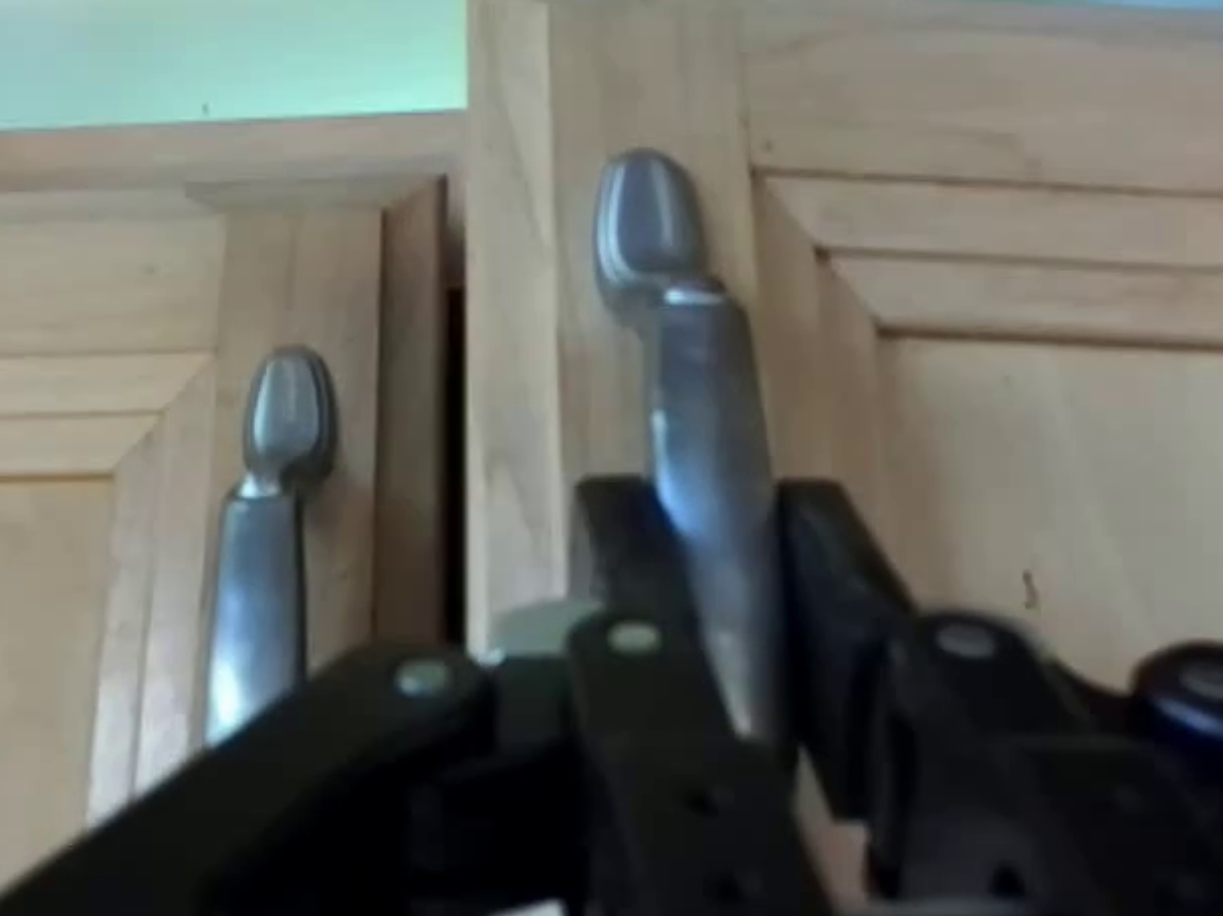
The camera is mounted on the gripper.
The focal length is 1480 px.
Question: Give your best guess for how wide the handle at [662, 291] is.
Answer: Close to 13 millimeters.

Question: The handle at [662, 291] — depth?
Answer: About 186 millimeters from the camera.

